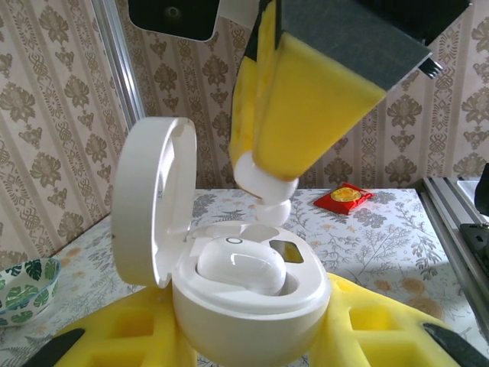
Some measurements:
Query: Estimate the physical length of the glossy white earbud located at (230, 260) from the picture. I need it in cm. Number only.
Result: 2.4
Query: What distance separates the lid from the camera, in cm? Number only.
Result: 6.9
